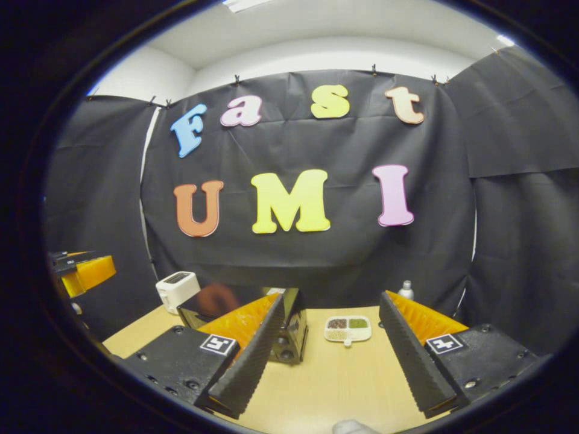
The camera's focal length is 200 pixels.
The photo places point x=307, y=185 at a depth of 87 cm.
Seen from the camera, of point x=318, y=251 and point x=363, y=346 the further one is point x=318, y=251.
The depth of point x=225, y=195 is 95 cm.
From the viewpoint of this photo, point x=212, y=264 is 97 cm away.
The direct distance between point x=307, y=185 and point x=212, y=264 works out to 68 cm.
